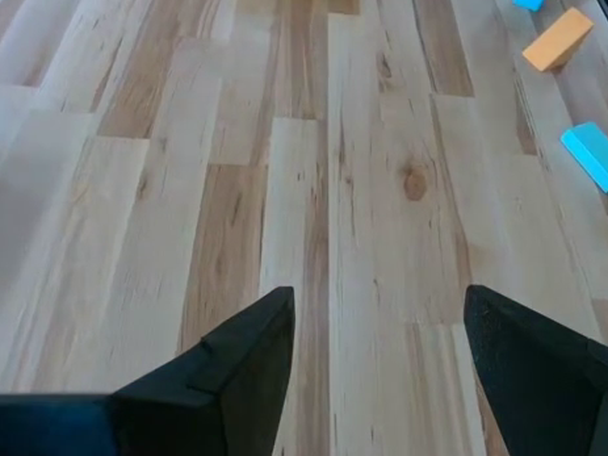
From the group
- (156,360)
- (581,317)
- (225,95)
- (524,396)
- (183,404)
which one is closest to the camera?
(183,404)

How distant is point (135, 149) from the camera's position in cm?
32.2

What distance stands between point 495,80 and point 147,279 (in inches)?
13.45

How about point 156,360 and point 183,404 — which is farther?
point 156,360

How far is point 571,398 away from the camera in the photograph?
61 millimetres

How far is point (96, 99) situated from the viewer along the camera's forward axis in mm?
344

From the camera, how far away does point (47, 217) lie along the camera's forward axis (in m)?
0.290

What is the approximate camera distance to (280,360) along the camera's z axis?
90 mm

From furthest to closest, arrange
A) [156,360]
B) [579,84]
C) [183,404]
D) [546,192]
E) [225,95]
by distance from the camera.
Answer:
[579,84]
[225,95]
[546,192]
[156,360]
[183,404]

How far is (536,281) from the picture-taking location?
0.280 meters

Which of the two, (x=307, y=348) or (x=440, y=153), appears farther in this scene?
(x=440, y=153)

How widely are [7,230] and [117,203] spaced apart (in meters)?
0.065

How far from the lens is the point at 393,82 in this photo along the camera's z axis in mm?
374

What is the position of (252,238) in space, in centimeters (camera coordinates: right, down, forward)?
(-3.3, 0.7, 28.9)

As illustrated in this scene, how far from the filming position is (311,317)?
263 mm

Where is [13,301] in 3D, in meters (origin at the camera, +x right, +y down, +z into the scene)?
(-0.167, 0.043, 0.261)

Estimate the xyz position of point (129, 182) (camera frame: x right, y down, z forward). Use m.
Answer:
(-0.120, -0.032, 0.307)

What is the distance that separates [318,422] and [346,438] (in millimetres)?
17

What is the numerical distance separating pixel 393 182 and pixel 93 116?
0.755 ft

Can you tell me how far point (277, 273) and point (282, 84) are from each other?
17.4 centimetres

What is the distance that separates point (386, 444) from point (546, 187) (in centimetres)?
23.3

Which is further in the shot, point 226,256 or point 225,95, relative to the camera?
point 225,95

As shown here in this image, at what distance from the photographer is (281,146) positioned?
0.330 metres
